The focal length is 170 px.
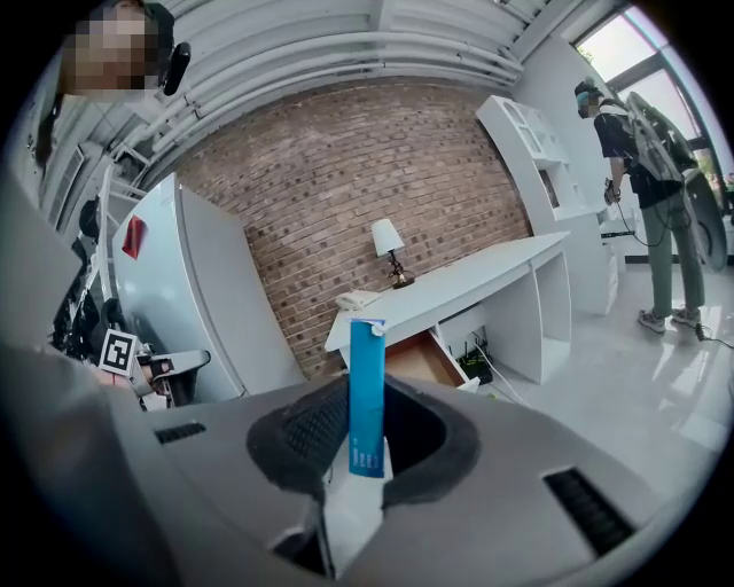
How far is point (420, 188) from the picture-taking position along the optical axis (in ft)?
3.457

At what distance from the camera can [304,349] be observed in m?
1.051

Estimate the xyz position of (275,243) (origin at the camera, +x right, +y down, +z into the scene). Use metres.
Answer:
(-0.562, -0.289, 0.986)

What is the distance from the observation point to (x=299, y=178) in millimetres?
968

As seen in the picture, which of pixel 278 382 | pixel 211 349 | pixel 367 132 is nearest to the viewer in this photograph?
pixel 211 349

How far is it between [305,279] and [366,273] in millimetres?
373

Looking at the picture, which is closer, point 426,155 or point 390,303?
point 390,303

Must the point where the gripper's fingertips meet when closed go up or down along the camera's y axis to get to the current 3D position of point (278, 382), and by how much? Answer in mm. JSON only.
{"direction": "down", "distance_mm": 368}

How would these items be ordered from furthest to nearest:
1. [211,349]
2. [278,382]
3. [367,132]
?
1. [367,132]
2. [278,382]
3. [211,349]

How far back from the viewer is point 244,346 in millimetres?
571

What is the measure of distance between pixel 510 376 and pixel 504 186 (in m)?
1.482

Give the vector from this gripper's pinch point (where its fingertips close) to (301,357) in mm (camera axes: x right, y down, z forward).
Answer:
(-420, 385, 946)

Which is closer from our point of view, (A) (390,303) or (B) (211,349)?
(B) (211,349)

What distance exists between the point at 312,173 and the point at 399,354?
116.5cm

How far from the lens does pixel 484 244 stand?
1129mm

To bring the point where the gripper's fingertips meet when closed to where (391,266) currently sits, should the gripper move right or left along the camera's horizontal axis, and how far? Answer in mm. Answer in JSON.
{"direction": "right", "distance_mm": 164}

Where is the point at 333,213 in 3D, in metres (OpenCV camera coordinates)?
(-0.206, -0.472, 1.011)

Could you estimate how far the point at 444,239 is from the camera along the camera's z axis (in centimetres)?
109.4

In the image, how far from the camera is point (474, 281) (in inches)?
21.17

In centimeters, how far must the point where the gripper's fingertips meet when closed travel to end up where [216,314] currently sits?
62.6

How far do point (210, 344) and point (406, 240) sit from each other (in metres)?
1.098

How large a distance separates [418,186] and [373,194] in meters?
0.321

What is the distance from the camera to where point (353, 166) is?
99.8 centimetres

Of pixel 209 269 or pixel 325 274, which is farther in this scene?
pixel 325 274

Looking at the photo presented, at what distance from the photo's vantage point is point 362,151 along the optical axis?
0.995 m

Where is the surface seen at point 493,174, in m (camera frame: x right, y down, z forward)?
(1.070, -0.972, 1.103)

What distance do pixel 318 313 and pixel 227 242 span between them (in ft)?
2.083
